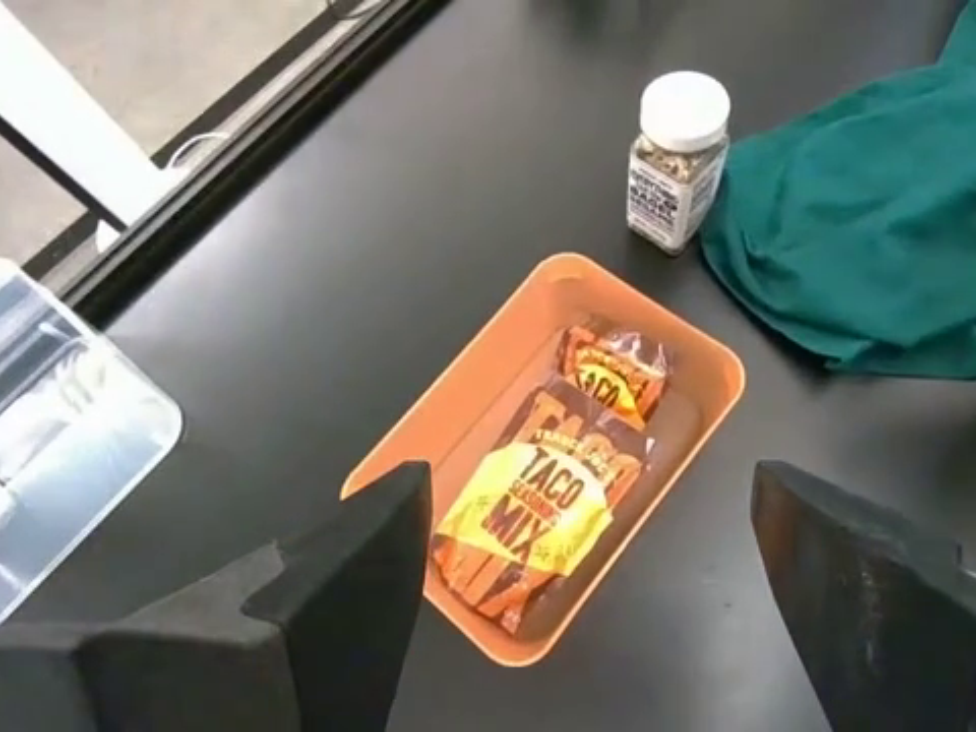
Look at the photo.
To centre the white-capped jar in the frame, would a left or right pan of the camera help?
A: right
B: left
A
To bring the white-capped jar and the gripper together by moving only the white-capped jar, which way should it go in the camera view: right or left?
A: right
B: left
B
